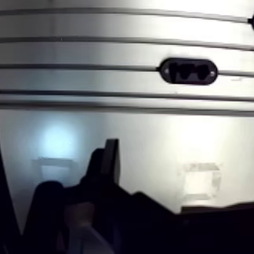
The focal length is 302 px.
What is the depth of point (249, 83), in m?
0.543
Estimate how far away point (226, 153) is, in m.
0.587
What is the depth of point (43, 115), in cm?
53.9
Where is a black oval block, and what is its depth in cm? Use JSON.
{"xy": [187, 71], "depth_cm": 51.2}
